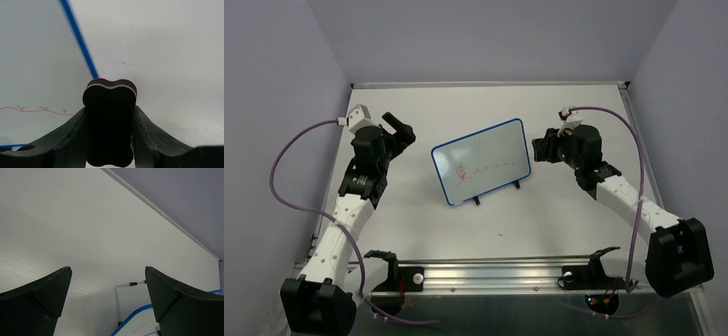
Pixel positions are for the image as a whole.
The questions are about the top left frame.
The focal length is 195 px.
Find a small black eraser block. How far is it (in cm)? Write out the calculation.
Location: (109, 135)
Edge pixels: (106, 164), (110, 81)
Size in pixels = √((110 - 106)² + (164 - 81)²) = 83 px
Real size ≈ 6.6 cm
Distance from the camera = focal length · real size / size in pixels = 195 · 6.6 / 83 = 15.5 cm
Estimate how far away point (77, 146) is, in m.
0.10
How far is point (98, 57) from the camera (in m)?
0.32
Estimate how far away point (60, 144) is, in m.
0.08
